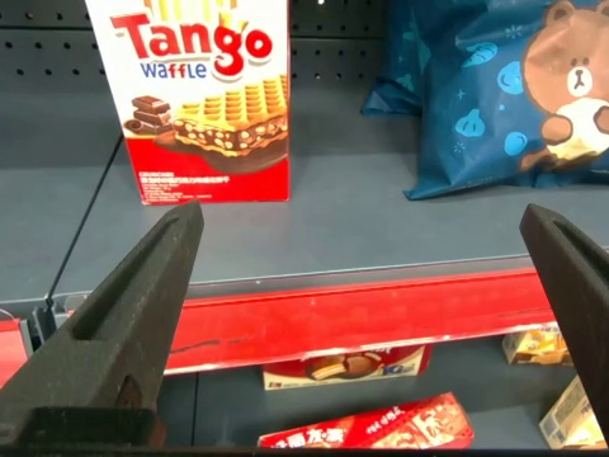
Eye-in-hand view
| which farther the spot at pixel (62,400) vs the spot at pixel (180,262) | the spot at pixel (180,262) |
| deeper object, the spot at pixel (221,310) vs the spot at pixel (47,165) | the spot at pixel (47,165) |
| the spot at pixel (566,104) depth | 25 centimetres |
